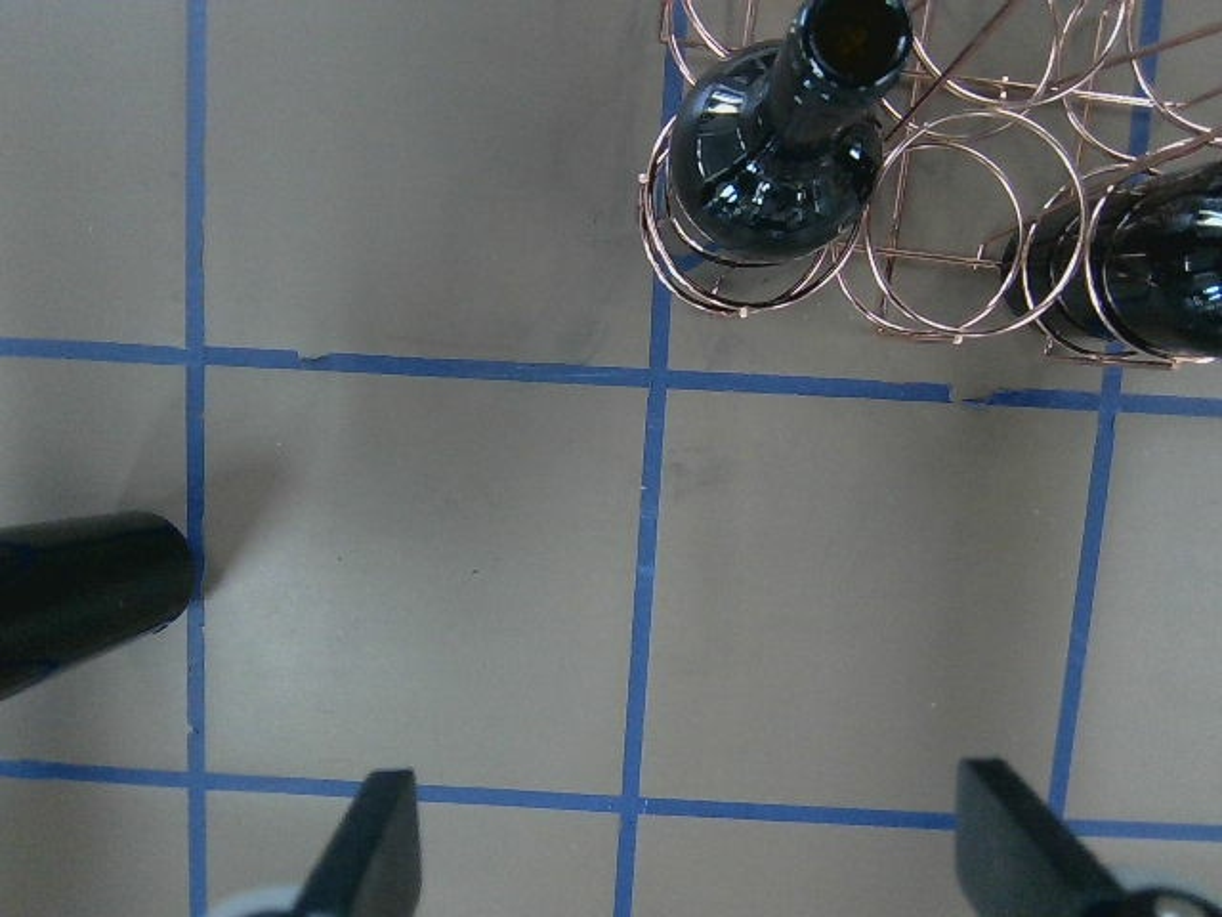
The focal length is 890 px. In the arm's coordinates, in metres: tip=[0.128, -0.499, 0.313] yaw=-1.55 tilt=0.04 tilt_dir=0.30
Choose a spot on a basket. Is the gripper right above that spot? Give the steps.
Basket: at (953, 289)
Where the gripper would land: (646, 523)
Offset right in the image ≈ 0.162 m
Offset up in the image ≈ 0.120 m
Image right, in the arm's axes = (cos(yaw), sin(yaw)) = (cos(-1.55), sin(-1.55)) = (0.021, -1.000)
Image up, in the arm's axes = (-sin(yaw), cos(yaw)) = (1.000, 0.021)
Move = offset right × image right + offset up × image up = 0.162 × (0.021, -1.000) + 0.120 × (1.000, 0.021) = (0.123, -0.159) m
Goal = tip + move = (0.128, -0.499) + (0.123, -0.159) = (0.251, -0.658) m
Distance to move = √(0.123² + (-0.159)²) = 0.201 m
Lined up (within 0.02 m)? 0.201 ≥ 0.02, so no
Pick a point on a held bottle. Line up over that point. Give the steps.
Held bottle: at (75, 595)
Where the gripper would land: (646, 523)
Offset right in the image ≈ -0.246 m
Offset up in the image ≈ -0.010 m
Image right, in the arm's axes = (cos(yaw), sin(yaw)) = (cos(-1.55), sin(-1.55)) = (0.021, -1.000)
Image up, in the arm's axes = (-sin(yaw), cos(yaw)) = (1.000, 0.021)
Move = offset right × image right + offset up × image up = -0.246 × (0.021, -1.000) + (-0.010) × (1.000, 0.021) = (-0.015, 0.246) m
Goal = tip + move = (0.128, -0.499) + (-0.015, 0.246) = (0.113, -0.253) m
Distance to move = √((-0.015)² + 0.246²) = 0.246 m
Lined up already (within 0.02 m)? 0.246 ≥ 0.02, so no
